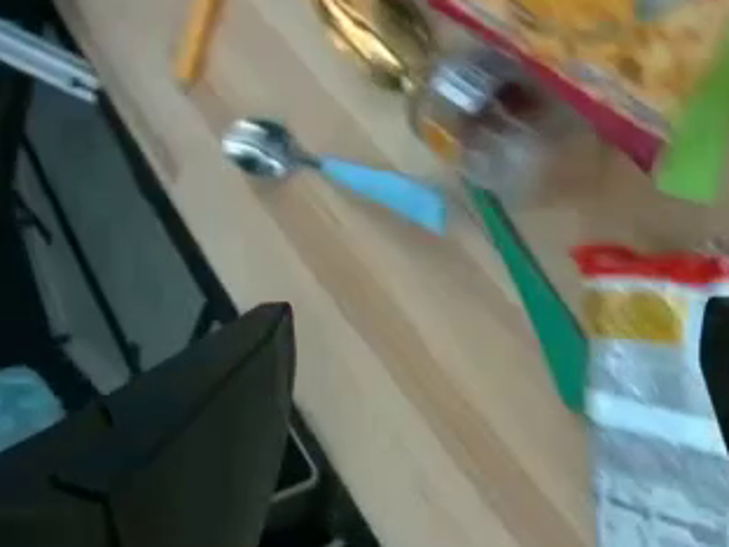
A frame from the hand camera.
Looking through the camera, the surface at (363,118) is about 13.1 inches away.
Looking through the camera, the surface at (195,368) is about 3.4 inches away.
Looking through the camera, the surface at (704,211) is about 8.6 inches away.
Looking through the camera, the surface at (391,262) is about 12.9 inches away.
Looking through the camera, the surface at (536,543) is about 11.2 inches away.
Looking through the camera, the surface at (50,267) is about 122.8 inches away.
